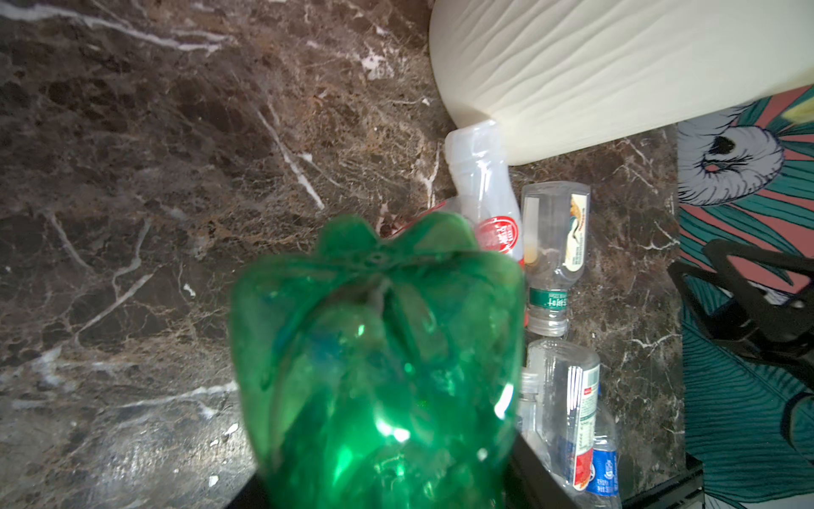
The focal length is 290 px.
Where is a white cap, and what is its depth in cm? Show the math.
Pixel: (476, 142)
Endpoints: (445, 145), (501, 139)
Apparent span = √((501 - 445)² + (145 - 139)²) = 56 px
Physical span ≈ 5.1 cm
Distance = focal length × physical span / apparent span = 290 × 5.1 / 56 = 26.4 cm
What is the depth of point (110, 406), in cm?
17.2
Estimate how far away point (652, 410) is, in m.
0.491
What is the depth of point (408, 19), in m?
0.297
